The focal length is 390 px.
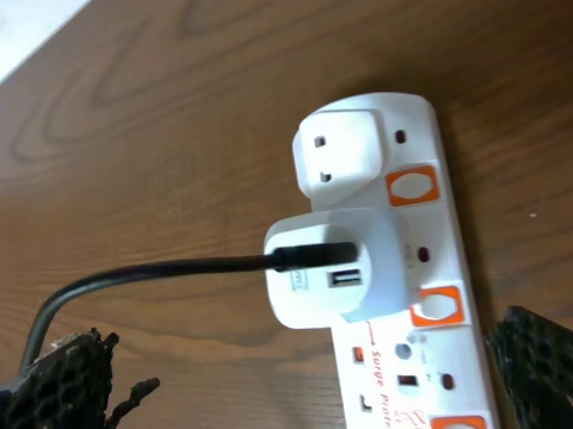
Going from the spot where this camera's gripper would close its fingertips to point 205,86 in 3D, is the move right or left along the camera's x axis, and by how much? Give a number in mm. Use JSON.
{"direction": "left", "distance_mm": 61}

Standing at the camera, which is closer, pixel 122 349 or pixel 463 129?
pixel 463 129

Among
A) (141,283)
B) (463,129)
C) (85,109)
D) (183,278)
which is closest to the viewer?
(463,129)

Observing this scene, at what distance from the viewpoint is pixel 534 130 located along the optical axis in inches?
6.72

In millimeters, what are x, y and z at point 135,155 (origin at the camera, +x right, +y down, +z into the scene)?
(-132, -52, 339)

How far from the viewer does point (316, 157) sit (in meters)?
0.20

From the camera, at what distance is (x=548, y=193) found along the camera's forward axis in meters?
0.17

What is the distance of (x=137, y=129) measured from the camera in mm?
339

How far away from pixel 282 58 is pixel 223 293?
16.4cm

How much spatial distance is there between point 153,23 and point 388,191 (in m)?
0.27

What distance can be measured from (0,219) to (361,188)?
1.717 feet

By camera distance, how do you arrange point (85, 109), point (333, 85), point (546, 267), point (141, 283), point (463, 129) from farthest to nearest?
point (85, 109) → point (141, 283) → point (333, 85) → point (463, 129) → point (546, 267)

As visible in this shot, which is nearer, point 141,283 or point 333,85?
point 333,85

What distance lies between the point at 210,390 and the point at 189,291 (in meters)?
0.07

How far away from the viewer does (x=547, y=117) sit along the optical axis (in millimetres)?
168

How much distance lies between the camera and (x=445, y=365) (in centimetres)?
16.8

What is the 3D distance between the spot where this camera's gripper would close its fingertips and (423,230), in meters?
0.10

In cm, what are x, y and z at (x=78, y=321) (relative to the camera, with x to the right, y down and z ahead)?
(-20.9, 10.7, 38.8)

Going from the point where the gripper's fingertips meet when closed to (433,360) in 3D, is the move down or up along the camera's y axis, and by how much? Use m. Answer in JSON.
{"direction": "down", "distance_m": 0.030}

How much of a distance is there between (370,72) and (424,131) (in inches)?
2.29

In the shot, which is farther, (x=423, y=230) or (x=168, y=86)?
(x=168, y=86)

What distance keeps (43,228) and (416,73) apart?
425 millimetres

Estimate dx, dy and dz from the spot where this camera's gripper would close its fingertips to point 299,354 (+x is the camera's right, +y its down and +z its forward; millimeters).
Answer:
(7, 52, 143)

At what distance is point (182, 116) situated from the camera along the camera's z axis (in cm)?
30.6

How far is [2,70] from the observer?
0.49 m

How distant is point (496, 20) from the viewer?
0.18 m

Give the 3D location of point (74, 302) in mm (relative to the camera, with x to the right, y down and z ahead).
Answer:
(-215, 89, 393)
